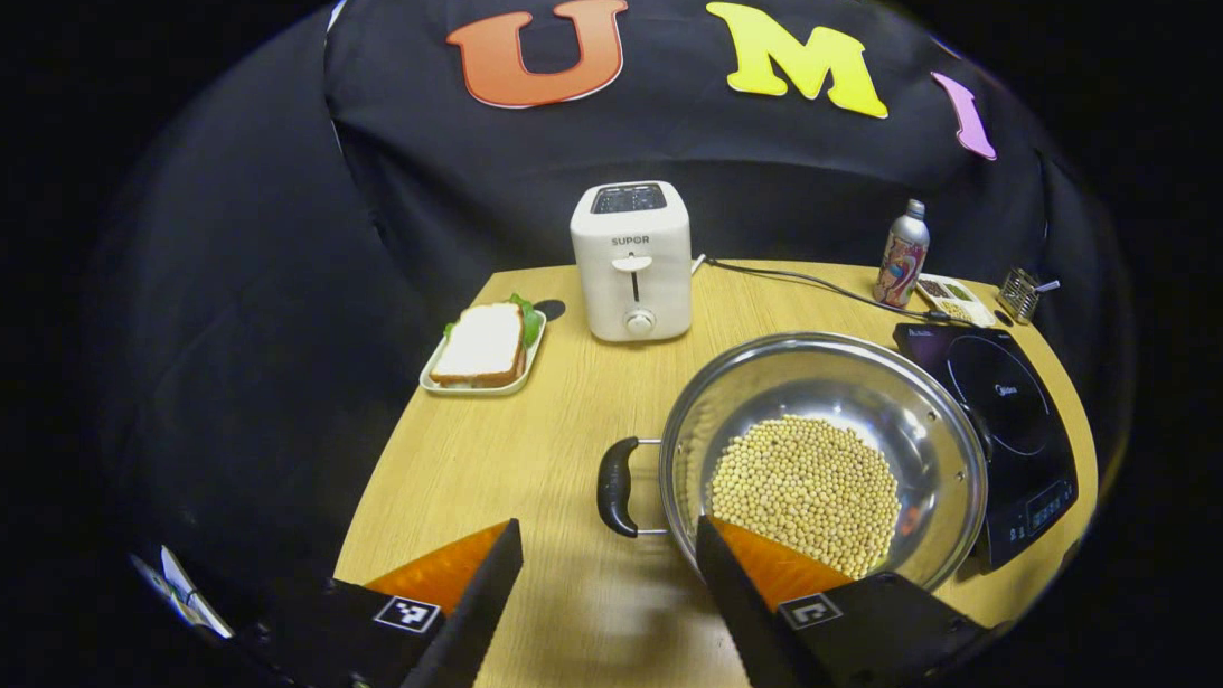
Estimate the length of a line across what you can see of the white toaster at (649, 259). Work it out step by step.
Real size ≈ 10.7 cm
Edge pixels: (578, 265), (691, 257)
Apparent size = √((691 - 578)² + (265 - 257)²) = 113 px
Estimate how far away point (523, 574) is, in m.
0.21
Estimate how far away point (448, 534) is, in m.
0.24
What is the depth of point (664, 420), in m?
0.31
